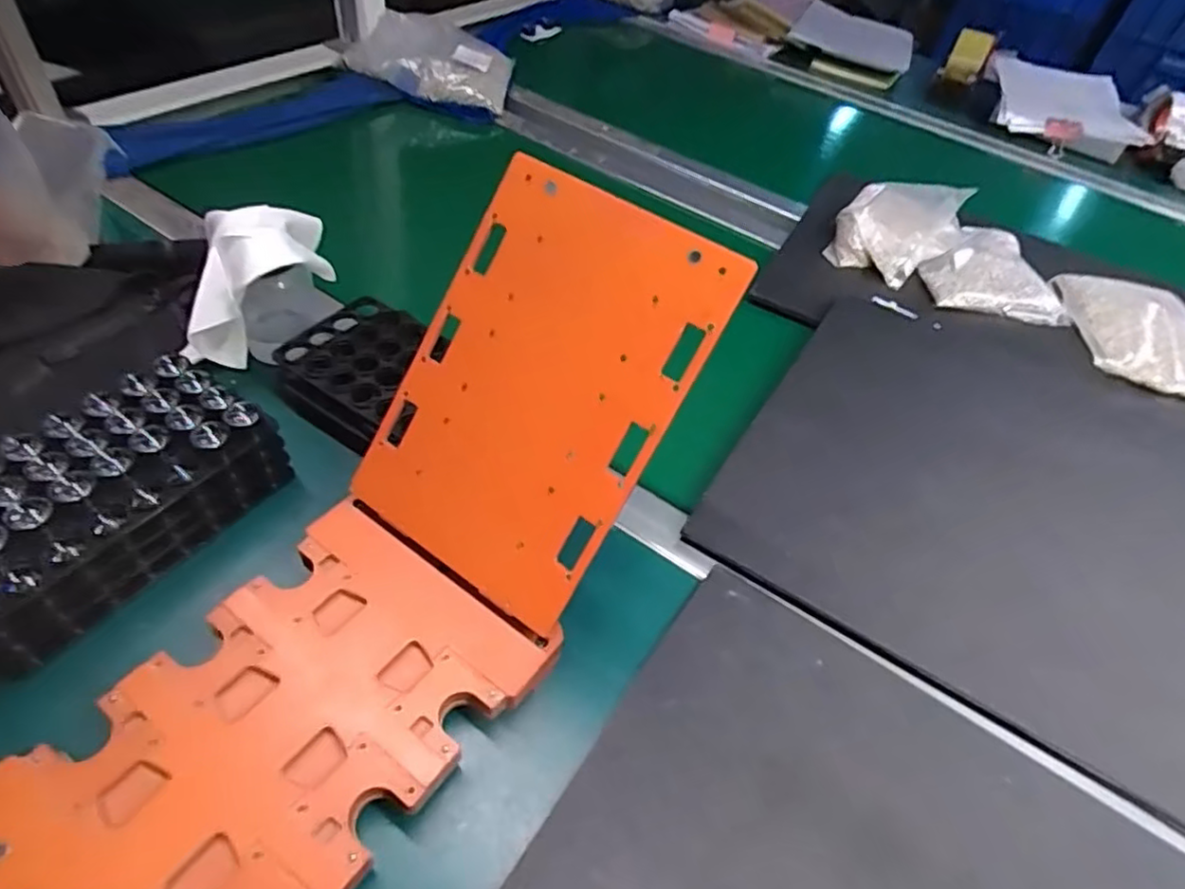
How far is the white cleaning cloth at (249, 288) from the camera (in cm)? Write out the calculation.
Edges: (245, 206), (244, 369)
Real size ~ 12.6 cm
Apparent size = sqrt((245 - 244)**2 + (369 - 206)**2) = 163 px
Focal length ~ 660 px
Distance = focal length * real size / apparent size = 660 * 12.6 / 163 = 51.0 cm
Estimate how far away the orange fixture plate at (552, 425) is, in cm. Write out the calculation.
Edges: (644, 208), (445, 569)
Real size ~ 23.8 cm
Apparent size = sqrt((644 - 445)**2 + (569 - 208)**2) = 412 px
Distance = focal length * real size / apparent size = 660 * 23.8 / 412 = 38.1 cm
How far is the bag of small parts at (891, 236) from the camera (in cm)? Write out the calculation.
Edges: (823, 255), (976, 189)
Real size ~ 19.2 cm
Apparent size = sqrt((976 - 823)**2 + (255 - 189)**2) = 167 px
Distance = focal length * real size / apparent size = 660 * 19.2 / 167 = 75.9 cm
